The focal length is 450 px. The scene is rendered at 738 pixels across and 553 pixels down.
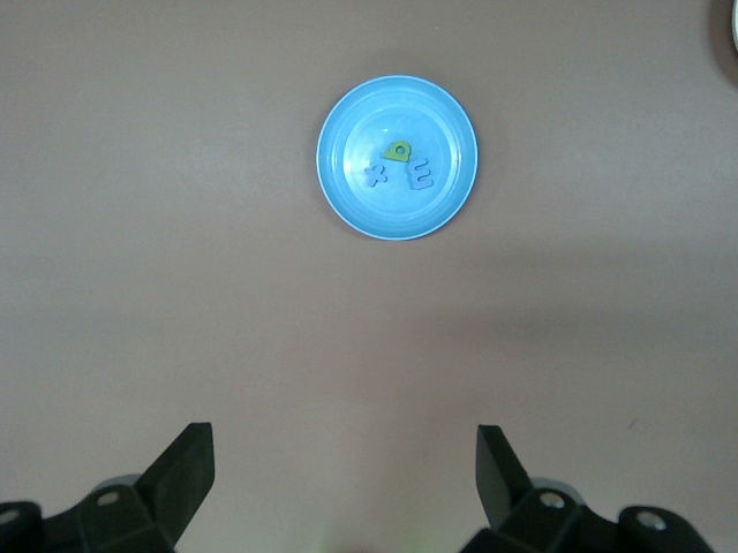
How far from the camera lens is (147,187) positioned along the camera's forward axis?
0.591 metres

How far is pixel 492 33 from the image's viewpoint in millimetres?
543

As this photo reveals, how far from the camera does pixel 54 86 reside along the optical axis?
573 millimetres

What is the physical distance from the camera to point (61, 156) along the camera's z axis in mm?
588

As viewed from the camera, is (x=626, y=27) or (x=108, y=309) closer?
(x=626, y=27)

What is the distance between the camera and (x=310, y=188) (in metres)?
0.584

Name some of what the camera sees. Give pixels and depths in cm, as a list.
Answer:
- green letter (400, 151): 56.4 cm
- blue E-like letter (421, 175): 56.7 cm
- blue plate (347, 196): 57.1 cm

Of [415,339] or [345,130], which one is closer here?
[345,130]

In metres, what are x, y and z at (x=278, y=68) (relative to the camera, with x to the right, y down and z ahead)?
(-0.118, -0.268, 0.559)

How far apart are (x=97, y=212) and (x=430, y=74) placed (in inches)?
18.76

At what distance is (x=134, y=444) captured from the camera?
0.659 m

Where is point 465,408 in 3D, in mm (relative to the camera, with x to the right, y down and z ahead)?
(130, 179, 628)

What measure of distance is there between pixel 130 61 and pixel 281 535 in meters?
0.698

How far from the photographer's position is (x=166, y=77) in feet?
1.857

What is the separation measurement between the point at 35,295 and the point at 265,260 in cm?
33.6

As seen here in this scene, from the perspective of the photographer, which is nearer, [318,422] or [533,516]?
[533,516]

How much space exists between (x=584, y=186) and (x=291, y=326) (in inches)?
16.86

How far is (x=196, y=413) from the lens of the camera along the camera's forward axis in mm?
646
